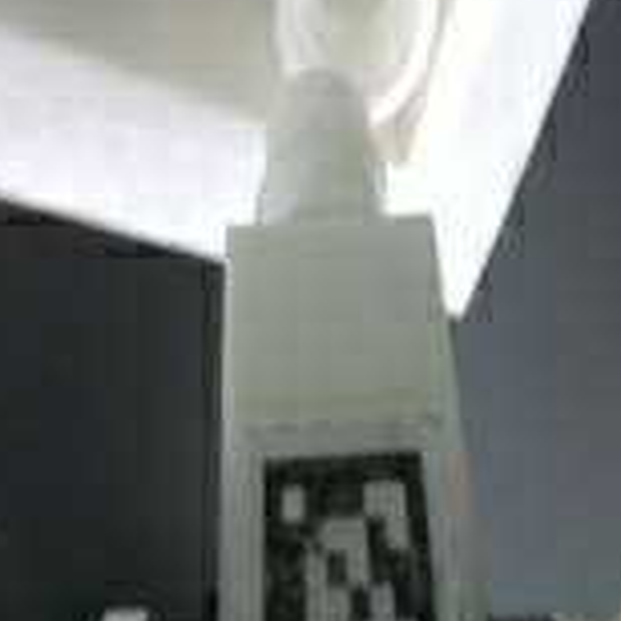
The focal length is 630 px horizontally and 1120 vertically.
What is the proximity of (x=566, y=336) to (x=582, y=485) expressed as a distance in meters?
0.057

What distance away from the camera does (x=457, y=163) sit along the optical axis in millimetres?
148

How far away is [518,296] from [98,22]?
0.139 m

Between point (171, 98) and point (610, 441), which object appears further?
point (610, 441)

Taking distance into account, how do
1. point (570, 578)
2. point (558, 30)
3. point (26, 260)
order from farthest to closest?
point (570, 578)
point (26, 260)
point (558, 30)

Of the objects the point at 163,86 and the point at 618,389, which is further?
the point at 618,389

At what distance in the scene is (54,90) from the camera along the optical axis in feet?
0.449

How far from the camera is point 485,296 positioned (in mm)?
210

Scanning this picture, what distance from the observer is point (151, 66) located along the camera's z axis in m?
0.137

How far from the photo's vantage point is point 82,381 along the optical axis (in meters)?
0.223

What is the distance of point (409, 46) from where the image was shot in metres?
0.134

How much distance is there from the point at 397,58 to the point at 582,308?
0.110 metres

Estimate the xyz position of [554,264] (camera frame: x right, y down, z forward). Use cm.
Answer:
(7.8, -0.8, 20.5)

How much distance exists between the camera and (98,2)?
0.140 m

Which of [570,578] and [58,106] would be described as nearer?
[58,106]

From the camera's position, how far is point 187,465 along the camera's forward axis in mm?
247

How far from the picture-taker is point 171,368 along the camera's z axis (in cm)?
22.2

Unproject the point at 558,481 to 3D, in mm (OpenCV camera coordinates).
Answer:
(100, 39, 258)

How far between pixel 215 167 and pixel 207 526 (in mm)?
139

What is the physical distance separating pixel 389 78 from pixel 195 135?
4.3 cm

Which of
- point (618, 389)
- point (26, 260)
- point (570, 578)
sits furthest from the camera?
point (570, 578)

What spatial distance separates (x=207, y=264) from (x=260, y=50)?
2.45 inches

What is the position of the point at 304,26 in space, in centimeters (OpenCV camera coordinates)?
(-0.1, -3.5, 13.8)
